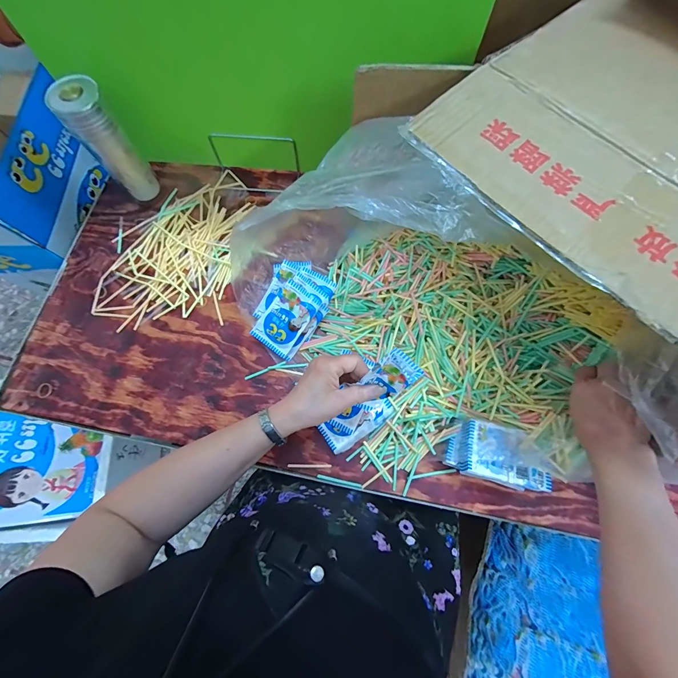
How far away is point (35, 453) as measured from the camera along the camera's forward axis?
0.815 metres

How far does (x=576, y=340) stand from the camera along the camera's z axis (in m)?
0.472

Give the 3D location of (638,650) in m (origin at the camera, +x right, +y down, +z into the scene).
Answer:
(0.222, 0.231, 0.243)

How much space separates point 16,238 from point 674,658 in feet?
3.241

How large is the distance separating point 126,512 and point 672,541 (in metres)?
0.489

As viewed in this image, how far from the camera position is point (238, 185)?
0.606m

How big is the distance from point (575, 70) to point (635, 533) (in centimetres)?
44.0

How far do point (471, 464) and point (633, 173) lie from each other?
349 mm

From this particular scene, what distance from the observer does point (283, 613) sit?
0.224 m

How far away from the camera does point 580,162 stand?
0.961 feet

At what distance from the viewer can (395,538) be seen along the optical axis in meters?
0.404

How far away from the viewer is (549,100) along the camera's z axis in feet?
1.025

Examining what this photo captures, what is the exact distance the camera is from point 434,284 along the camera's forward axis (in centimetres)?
48.6

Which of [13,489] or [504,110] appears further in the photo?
[13,489]

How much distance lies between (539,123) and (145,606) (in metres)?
0.500

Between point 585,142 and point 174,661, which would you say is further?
point 585,142

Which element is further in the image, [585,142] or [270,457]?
[270,457]

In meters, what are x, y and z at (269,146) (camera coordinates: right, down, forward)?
(-0.136, -0.379, 0.645)

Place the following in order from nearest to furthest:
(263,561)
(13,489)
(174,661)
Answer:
(174,661)
(263,561)
(13,489)

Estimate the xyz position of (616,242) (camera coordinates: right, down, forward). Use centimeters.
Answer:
(22.9, -8.0, 27.0)

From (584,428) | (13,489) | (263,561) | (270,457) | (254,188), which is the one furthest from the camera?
(13,489)

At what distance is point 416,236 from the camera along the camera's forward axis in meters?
0.503

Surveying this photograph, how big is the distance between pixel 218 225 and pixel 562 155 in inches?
19.68
